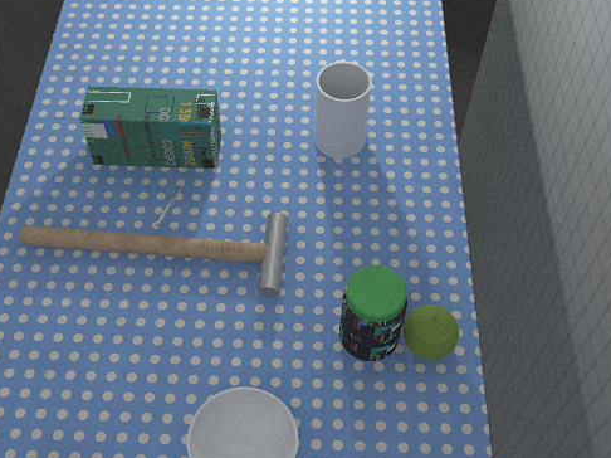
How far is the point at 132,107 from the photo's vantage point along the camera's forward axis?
1.02m

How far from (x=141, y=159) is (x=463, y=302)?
0.46m

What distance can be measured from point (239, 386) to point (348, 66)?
0.44m

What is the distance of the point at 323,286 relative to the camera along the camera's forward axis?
3.218 ft

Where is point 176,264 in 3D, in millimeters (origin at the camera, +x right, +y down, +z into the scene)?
(-161, 45, 995)

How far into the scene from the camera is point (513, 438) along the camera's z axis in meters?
1.49

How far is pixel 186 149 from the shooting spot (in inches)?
41.34

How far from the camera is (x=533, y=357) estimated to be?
1.37m

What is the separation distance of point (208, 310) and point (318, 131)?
291 millimetres

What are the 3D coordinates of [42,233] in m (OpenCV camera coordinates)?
(-0.328, 0.005, 0.988)

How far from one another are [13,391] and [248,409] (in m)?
0.27

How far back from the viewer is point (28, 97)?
2191mm

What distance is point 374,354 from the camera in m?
0.90

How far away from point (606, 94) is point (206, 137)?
0.53 metres

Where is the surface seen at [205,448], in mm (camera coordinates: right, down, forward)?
(-107, 234, 853)

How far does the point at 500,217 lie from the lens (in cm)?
162.8

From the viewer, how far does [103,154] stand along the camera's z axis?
1.06m

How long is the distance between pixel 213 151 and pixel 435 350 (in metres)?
0.39
